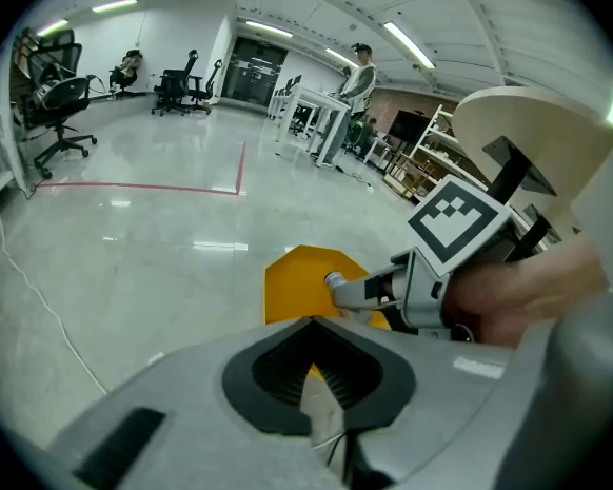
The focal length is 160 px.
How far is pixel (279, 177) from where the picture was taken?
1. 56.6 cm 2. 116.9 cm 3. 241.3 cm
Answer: 2. 116.9 cm
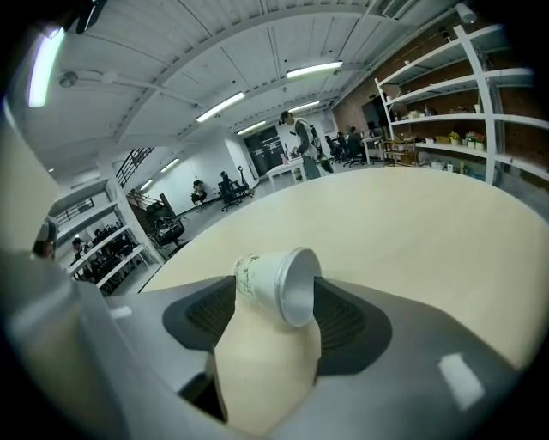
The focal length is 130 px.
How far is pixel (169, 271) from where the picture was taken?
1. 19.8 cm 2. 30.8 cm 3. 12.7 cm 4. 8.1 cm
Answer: 2. 30.8 cm
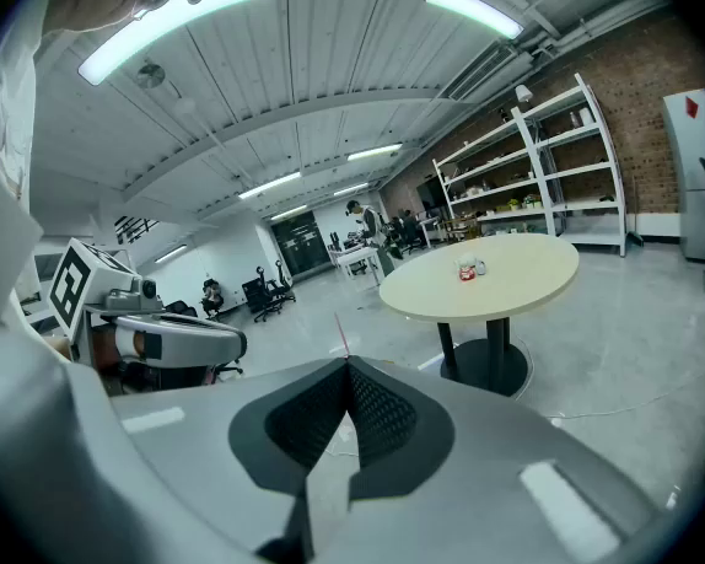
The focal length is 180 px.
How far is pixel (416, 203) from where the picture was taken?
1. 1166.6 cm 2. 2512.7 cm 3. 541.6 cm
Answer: 3. 541.6 cm
